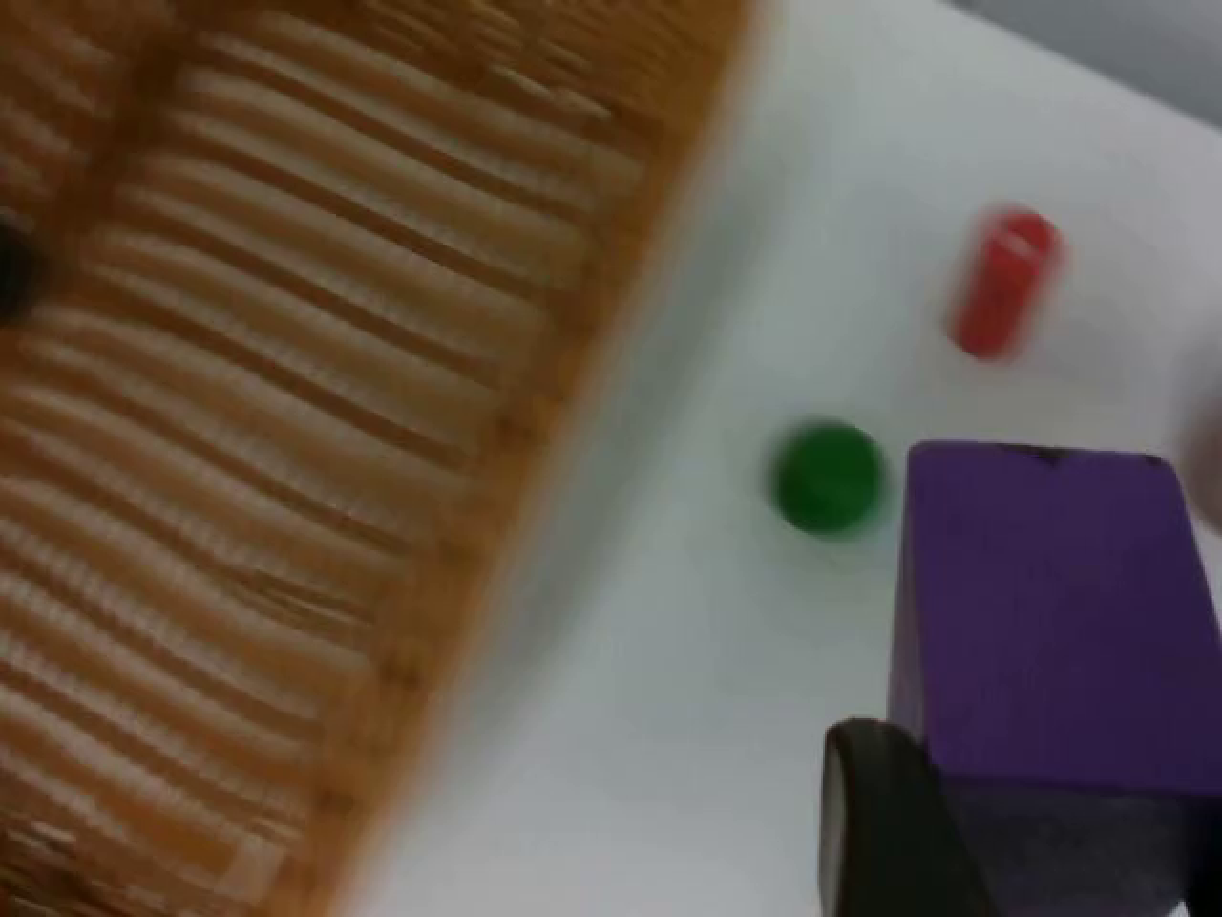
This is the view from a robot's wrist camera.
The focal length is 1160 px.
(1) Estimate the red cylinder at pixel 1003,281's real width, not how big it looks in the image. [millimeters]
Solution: About 30 millimeters across.
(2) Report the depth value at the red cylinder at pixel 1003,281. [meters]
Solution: Somewhere near 0.432 meters.
